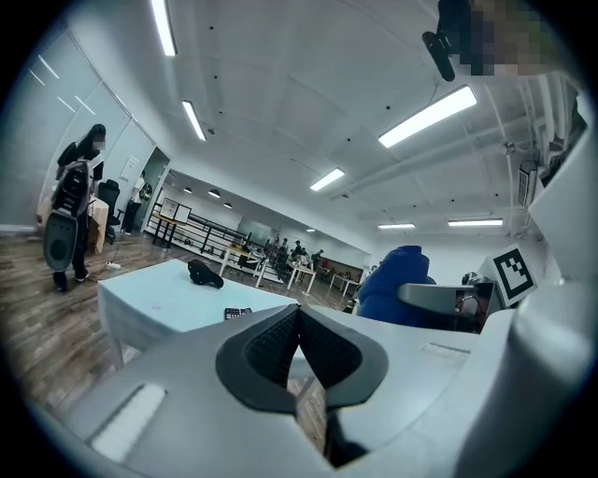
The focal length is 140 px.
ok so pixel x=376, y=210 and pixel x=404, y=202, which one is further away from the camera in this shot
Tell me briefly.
Pixel x=376, y=210 is farther.
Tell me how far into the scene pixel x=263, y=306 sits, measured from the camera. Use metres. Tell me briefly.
It's 0.91 m away.
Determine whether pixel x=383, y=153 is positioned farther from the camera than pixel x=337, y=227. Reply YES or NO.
NO
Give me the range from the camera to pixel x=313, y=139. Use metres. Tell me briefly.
Its depth is about 2.87 m.
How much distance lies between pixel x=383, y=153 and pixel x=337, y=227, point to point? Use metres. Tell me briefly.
Straight line: 3.11 m.
